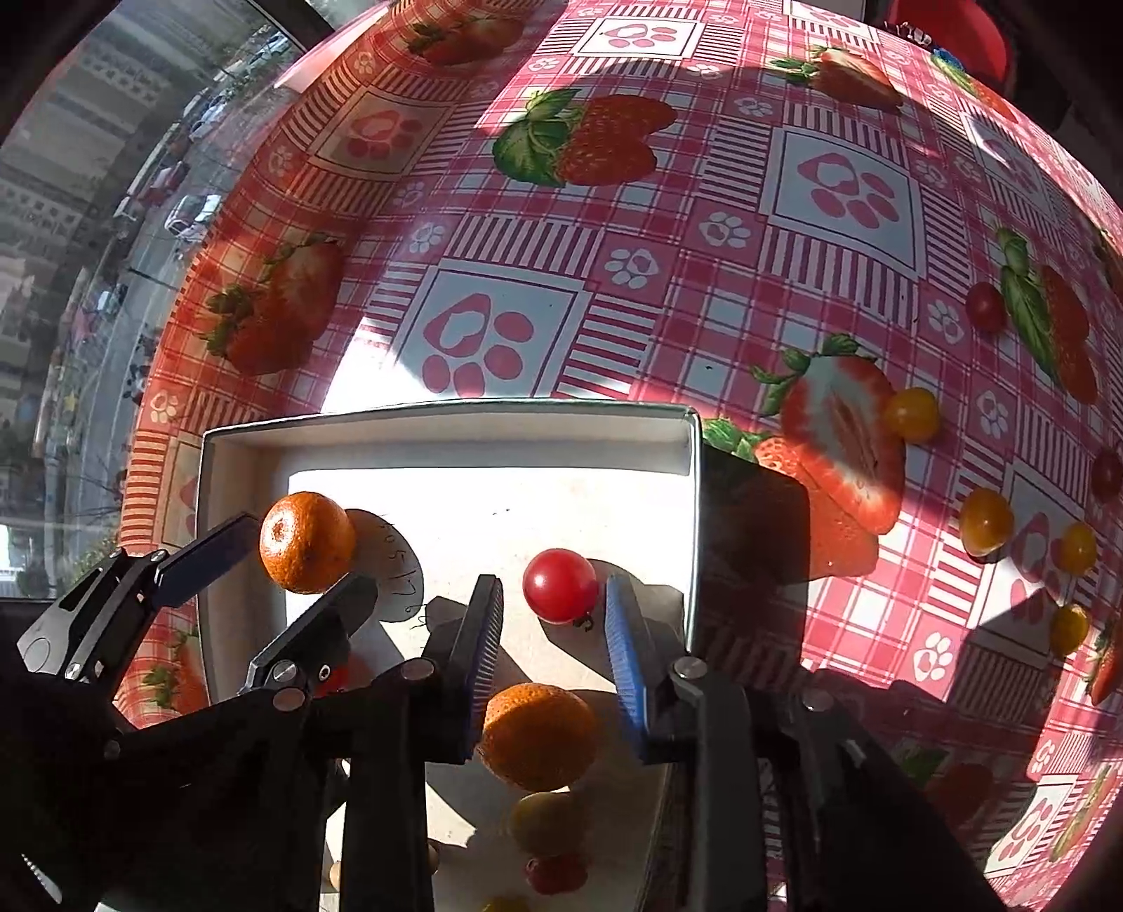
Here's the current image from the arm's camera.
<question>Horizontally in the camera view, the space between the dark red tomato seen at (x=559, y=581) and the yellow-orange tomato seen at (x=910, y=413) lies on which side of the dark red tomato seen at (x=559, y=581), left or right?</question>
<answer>right</answer>
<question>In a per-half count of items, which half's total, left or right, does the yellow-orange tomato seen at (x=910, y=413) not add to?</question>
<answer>left</answer>
